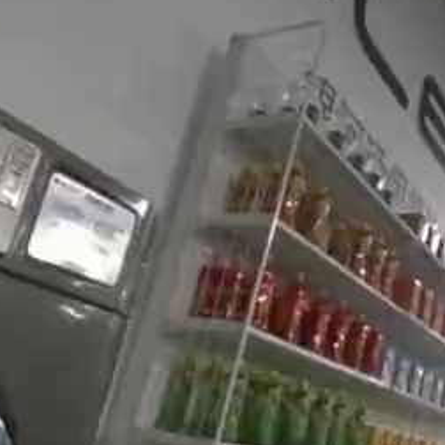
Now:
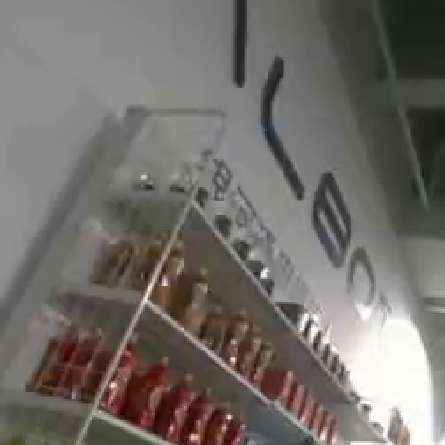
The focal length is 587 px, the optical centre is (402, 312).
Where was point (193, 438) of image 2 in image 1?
[337, 349]
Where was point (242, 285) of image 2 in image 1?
[362, 198]
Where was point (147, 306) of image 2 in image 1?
[278, 226]
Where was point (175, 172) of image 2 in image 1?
[284, 93]
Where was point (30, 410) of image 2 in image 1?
[195, 333]
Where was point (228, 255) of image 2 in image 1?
[345, 169]
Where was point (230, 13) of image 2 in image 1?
out of view
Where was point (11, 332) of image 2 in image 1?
[167, 266]
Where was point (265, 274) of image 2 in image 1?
[382, 186]
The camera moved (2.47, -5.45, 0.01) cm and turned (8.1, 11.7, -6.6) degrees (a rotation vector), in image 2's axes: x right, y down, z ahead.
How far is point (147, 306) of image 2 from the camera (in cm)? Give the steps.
Same point in image 1: (278, 226)
Lens distortion: small
With the camera's turn undone = (278, 226) rotated by (-8.1, -11.7, 6.6) degrees = (155, 285)
Shift in y = 285 − 306 = -21 px
Pixels from centre = 285 − 312 = -27 px
Depth = (focal length × move down − pixels from centre × move ahead) / shift = (587 × (-5.45) − (-27) × 0.01) / (-21) = (-3199.15 − (-0.27)) / (-21) = -3198.88 / (-21) = 152.3 cm
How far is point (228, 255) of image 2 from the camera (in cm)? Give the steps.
Same point in image 1: (345, 169)
Lens distortion: small
With the camera's turn undone = (345, 169) rotated by (-8.1, -11.7, 6.6) degrees = (236, 238)
Shift in y = 238 − 255 = -17 px
Pixels from centre = 238 − 312 = -74 px
Depth = (focal length × move down − pixels from centre × move ahead) / shift = (587 × (-5.45) − (-74) × 0.01) / (-17) = (-3199.15 − (-0.74)) / (-17) = -3198.41 / (-17) = 188.1 cm
